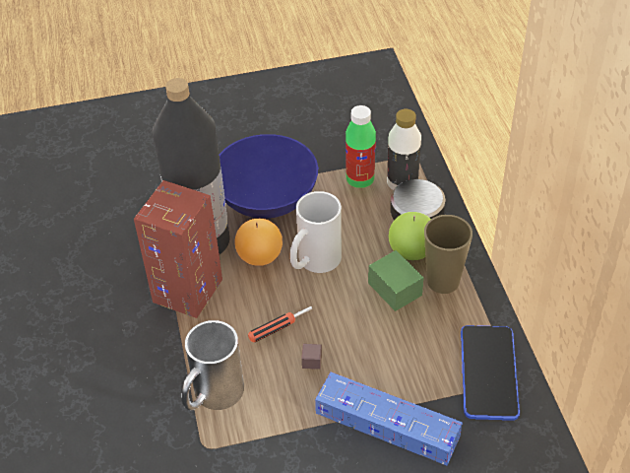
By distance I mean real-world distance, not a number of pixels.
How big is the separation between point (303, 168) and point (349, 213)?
10.6 centimetres

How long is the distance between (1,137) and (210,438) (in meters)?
0.719

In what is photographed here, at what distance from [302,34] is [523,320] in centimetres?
142.8

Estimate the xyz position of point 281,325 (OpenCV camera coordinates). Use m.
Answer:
(-0.049, 0.128, 1.497)

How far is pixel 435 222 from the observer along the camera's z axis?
1.501 meters

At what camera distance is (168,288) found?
149.8 cm

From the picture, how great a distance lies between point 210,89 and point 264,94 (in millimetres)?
99

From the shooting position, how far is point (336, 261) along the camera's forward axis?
1574 millimetres

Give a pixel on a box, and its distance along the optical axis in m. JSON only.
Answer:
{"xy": [179, 247], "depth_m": 1.411}

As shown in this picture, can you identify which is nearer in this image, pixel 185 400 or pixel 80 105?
pixel 185 400

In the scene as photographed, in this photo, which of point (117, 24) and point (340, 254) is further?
point (117, 24)

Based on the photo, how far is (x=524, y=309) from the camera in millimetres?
2327

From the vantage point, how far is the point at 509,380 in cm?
142.9

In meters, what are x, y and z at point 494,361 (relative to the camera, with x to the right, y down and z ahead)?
(0.250, 0.173, 1.452)

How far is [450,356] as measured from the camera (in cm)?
146.9

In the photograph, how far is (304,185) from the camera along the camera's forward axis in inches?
65.79

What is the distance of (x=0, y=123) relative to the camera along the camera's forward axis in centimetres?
182.1
